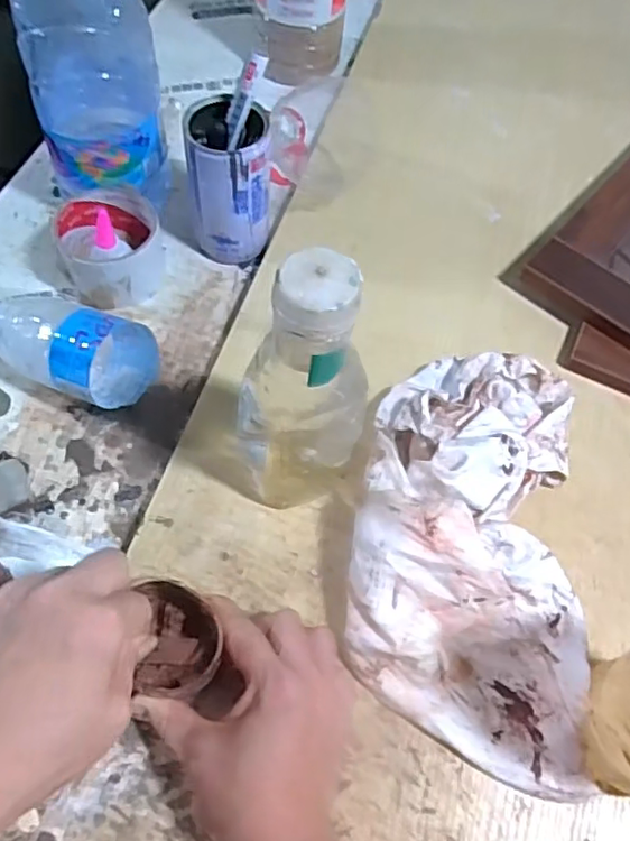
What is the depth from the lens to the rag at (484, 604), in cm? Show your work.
Opposite edges: (493, 352), (512, 787)
Physical size parallel to the image plane ≈ 27.3 cm
Size in the image = √((512 - 493)² + (787 - 352)²) = 435 px
Focal length ≈ 680 px
Distance from the camera = focal length · physical size / size in the image = 680 · 27.3 / 435 = 42.7 cm
